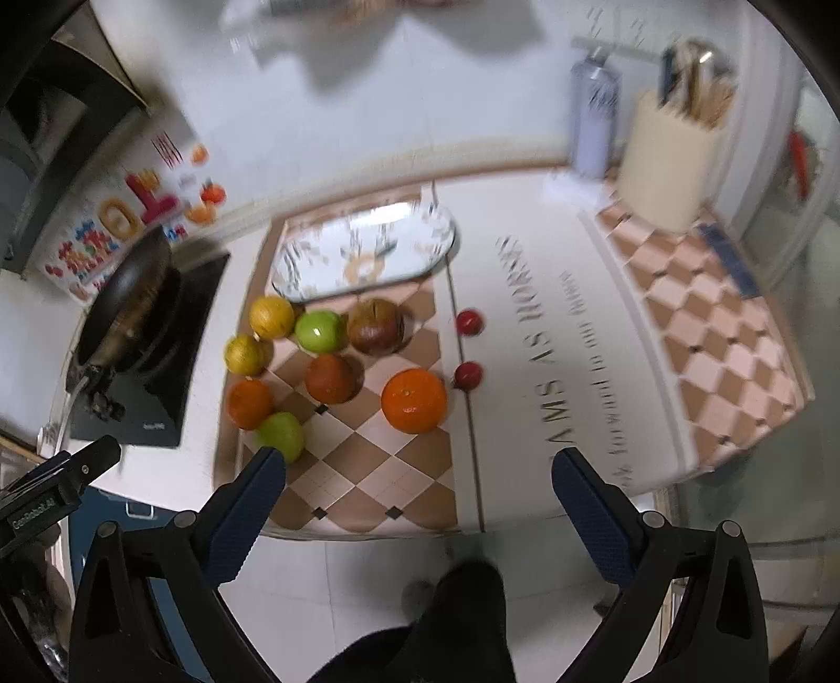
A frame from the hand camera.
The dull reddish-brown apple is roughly 6 centimetres across.
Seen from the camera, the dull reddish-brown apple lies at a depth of 35 centimetres.
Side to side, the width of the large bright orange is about 6 centimetres.
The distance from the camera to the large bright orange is 30 centimetres.
